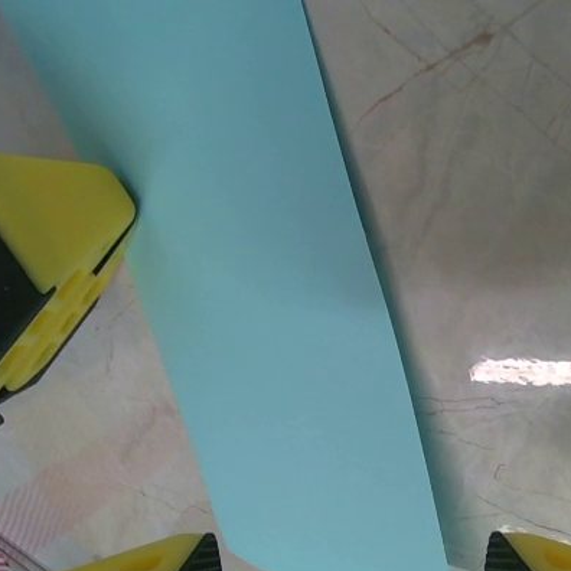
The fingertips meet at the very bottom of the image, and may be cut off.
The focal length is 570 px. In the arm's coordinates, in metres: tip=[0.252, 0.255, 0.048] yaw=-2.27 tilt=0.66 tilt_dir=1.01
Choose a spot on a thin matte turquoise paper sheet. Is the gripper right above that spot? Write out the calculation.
Thin matte turquoise paper sheet: pixel (195, 97)
Spot straight below the gripper: (464, 436)
Offset right in the picture ≈ -0.069 m
Offset up in the picture ≈ 0.062 m
Picture right, in the arm's axes = (cos(yaw), sin(yaw)) = (cos(-2.27), sin(-2.27)) = (-0.644, -0.765)
Picture up, in the arm's axes = (-sin(yaw), cos(yaw)) = (0.765, -0.644)
Move = offset right × picture right + offset up × picture up = -0.069 × (-0.644, -0.765) + 0.062 × (0.765, -0.644) = (0.092, 0.013) m
Target = tip + move = (0.252, 0.255) + (0.092, 0.013) = (0.344, 0.268) m
Distance to move = √(0.092² + 0.013²) = 0.093 m
Lined up (within 0.02 m)? 0.093 ≥ 0.02, so no
